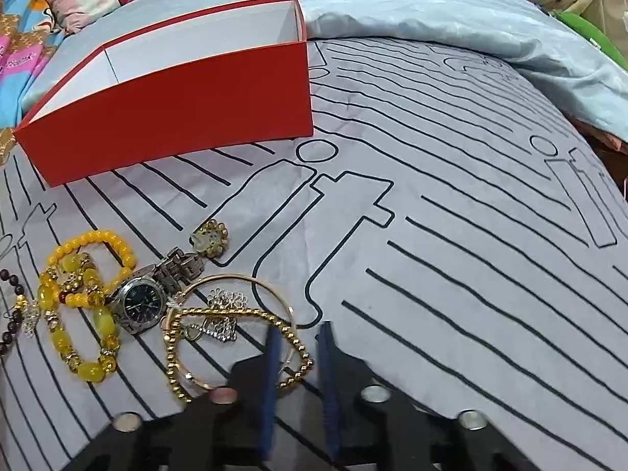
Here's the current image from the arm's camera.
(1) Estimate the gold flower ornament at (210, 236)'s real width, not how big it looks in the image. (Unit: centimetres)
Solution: I'd say 1.9 centimetres.
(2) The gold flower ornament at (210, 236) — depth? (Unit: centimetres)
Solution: The gold flower ornament at (210, 236) sits about 15.4 centimetres away.
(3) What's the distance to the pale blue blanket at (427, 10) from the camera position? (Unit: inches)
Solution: It's about 11.9 inches away.
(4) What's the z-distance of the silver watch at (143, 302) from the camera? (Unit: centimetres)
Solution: Depth: 13.4 centimetres.
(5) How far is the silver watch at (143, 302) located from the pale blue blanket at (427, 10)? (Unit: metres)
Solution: It's about 0.456 metres.
